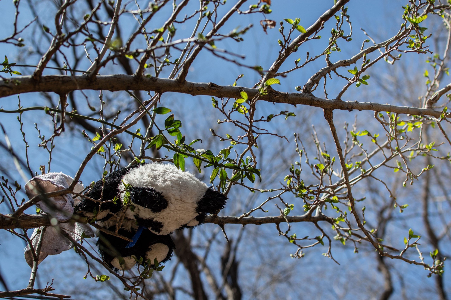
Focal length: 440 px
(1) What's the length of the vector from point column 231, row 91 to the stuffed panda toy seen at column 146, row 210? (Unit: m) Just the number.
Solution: 0.229
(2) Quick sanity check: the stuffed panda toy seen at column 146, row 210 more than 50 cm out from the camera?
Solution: Yes.
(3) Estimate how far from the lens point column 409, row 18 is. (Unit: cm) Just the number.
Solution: 80.8
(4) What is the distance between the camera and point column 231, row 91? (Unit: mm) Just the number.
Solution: 688
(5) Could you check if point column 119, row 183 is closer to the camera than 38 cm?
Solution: No.
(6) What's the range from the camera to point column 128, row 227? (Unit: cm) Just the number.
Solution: 73.2
